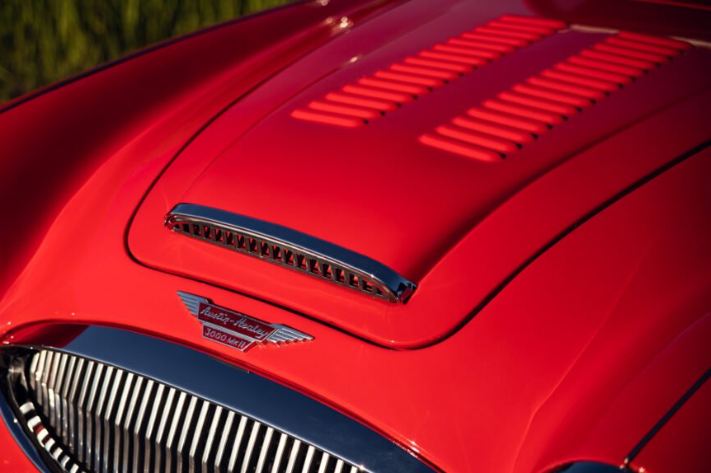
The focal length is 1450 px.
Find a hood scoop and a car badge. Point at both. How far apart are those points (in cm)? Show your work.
Hood scoop: at (289, 249), depth ≈ 179.1 cm
Car badge: at (237, 326), depth ≈ 176.8 cm
Gap across the image ≈ 11.4 cm
Depth gap = 179.1 - 176.8 = 2.3 cm
Total distance = √(gap across the image² + depth gap²) = √(11.4² + 2.3²) = 11.6 cm
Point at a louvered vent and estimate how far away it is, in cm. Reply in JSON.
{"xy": [425, 72], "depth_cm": 212.5}
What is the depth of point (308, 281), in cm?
177.8
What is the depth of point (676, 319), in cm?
161.1
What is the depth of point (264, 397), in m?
1.702
